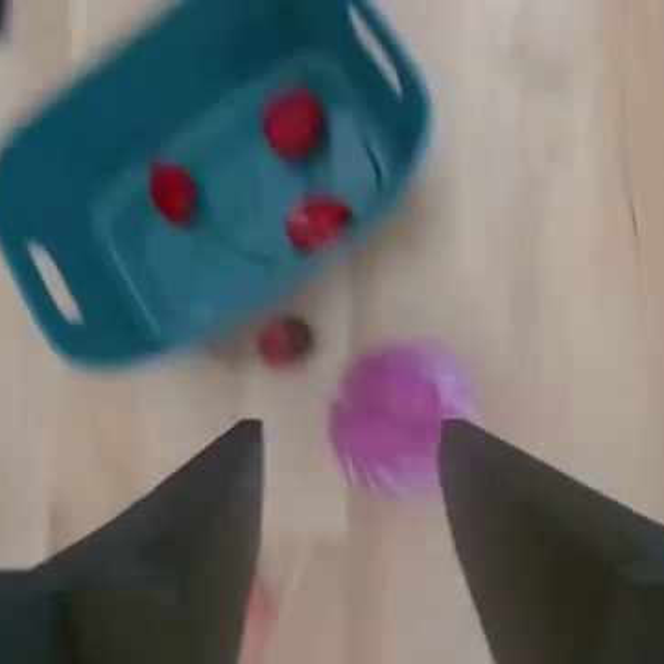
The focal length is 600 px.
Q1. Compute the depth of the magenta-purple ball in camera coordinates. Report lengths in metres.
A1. 0.200 meters

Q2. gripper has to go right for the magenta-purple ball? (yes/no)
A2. yes

